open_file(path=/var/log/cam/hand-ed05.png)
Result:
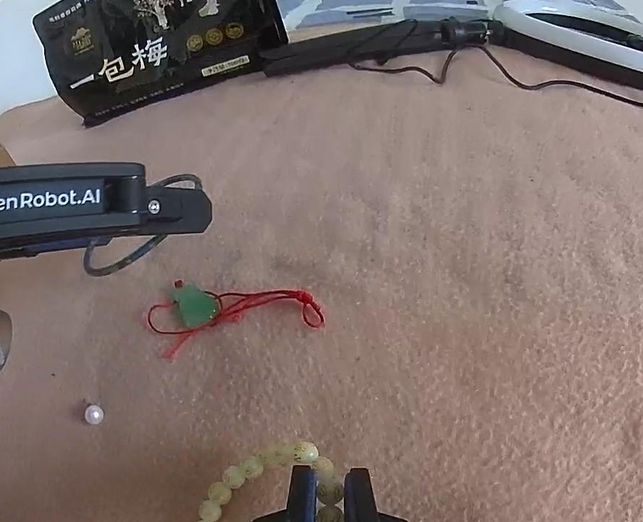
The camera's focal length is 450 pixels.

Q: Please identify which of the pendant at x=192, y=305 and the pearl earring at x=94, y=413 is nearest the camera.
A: The pearl earring, I think.
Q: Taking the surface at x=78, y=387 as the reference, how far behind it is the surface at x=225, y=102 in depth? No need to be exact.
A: Roughly 186 mm.
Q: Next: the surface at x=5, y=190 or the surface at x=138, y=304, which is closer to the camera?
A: The surface at x=5, y=190 sits closer.
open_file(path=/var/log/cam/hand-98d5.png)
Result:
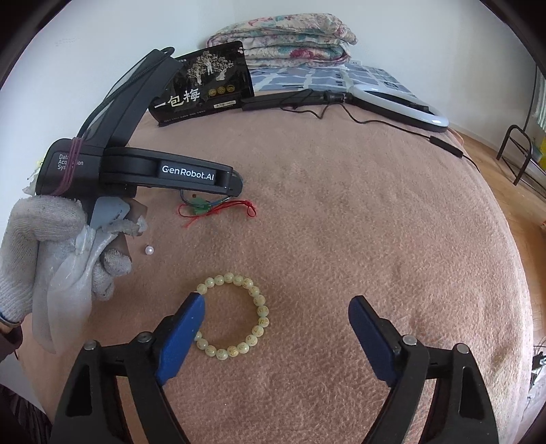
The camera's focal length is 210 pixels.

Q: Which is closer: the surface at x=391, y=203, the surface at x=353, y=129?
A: The surface at x=391, y=203, it seems.
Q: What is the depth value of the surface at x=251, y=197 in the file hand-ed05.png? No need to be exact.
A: Depth: 251 mm.
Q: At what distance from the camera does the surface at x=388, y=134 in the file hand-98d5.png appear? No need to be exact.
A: Close to 271 mm.
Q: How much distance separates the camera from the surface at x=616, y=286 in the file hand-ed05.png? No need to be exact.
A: About 164 mm.
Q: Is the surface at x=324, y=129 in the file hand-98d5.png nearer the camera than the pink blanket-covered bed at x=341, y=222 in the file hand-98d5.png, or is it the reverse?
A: The pink blanket-covered bed at x=341, y=222 in the file hand-98d5.png is nearer.
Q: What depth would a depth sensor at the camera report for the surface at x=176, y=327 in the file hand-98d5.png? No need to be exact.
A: It's about 76 mm away.
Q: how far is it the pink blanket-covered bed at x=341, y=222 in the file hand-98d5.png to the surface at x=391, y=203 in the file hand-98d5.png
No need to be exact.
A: 61 mm or so.
